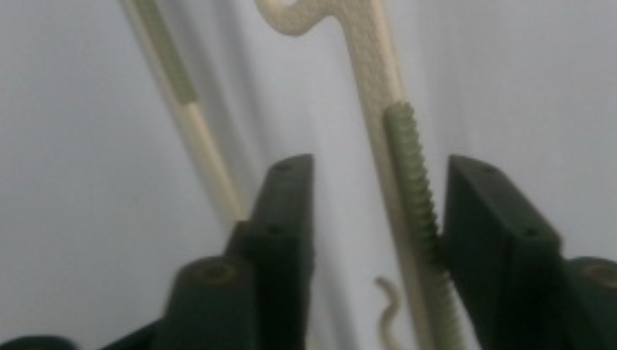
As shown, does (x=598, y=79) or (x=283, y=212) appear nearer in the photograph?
(x=283, y=212)

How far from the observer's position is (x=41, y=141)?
16.2cm

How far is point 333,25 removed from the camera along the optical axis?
0.546 ft

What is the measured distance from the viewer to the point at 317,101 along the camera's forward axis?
0.552 ft

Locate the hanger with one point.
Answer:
(355, 7)

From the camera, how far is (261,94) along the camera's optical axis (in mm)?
166

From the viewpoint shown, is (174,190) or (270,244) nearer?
(270,244)

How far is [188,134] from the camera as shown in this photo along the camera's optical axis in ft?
0.544

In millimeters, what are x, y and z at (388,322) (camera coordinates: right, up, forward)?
(29, -53, 176)

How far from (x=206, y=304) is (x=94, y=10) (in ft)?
0.436

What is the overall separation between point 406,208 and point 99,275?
12.1 cm

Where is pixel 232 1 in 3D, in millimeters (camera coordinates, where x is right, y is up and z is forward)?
(-26, 59, 164)

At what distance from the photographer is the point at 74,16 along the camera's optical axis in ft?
0.525

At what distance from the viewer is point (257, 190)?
6.58 inches

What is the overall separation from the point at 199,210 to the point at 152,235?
18mm

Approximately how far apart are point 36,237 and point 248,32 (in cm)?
9.7

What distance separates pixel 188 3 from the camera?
16.3 centimetres
